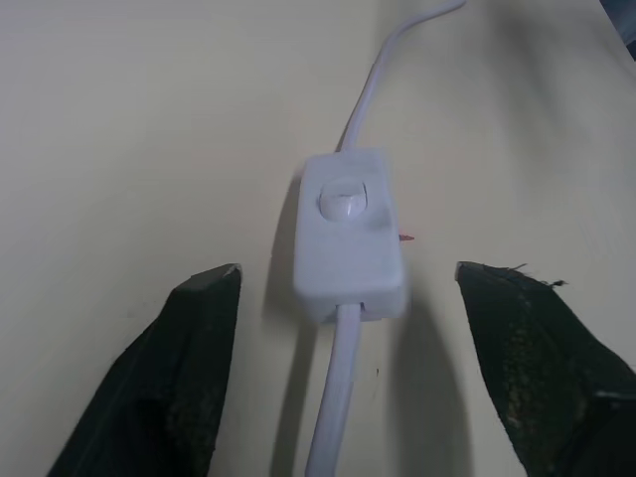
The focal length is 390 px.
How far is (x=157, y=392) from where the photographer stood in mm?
59

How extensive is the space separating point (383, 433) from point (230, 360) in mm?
40

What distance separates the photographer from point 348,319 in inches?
3.39

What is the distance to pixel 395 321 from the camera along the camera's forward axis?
109 millimetres

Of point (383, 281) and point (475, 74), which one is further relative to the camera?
point (475, 74)

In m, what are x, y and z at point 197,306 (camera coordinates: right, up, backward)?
(-0.023, -0.013, -0.074)

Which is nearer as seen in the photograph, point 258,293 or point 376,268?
point 376,268

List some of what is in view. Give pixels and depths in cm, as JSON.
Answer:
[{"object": "switch", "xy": [348, 234], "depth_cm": 9.6}]

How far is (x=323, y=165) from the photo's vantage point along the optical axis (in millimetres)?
116

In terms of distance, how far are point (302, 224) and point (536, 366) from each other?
0.059 metres

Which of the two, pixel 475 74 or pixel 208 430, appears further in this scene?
pixel 475 74

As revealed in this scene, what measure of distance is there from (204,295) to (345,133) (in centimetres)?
9.8

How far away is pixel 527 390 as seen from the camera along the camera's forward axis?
0.069 metres

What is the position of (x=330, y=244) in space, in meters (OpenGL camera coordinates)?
(0.003, -0.001, -0.094)

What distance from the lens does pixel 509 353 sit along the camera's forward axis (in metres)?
0.075

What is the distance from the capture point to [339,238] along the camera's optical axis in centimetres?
9.5

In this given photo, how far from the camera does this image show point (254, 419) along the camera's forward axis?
0.092 m

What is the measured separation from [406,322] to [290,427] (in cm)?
4.2
